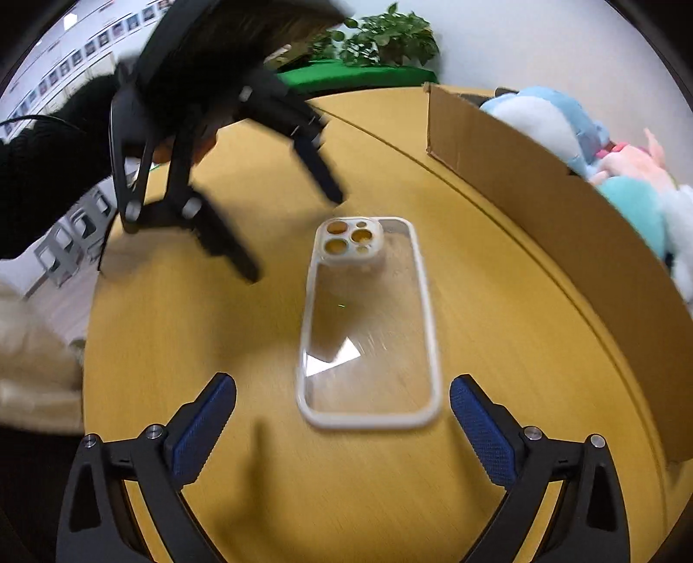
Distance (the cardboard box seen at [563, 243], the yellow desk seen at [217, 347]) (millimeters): 247
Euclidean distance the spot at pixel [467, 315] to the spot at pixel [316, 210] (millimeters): 140
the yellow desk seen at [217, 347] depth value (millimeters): 139
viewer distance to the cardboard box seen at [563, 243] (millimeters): 143
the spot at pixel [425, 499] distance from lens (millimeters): 86
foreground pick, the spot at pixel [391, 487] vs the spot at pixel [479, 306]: spot at pixel [391, 487]
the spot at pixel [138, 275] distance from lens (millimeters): 183
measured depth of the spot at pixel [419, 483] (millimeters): 91
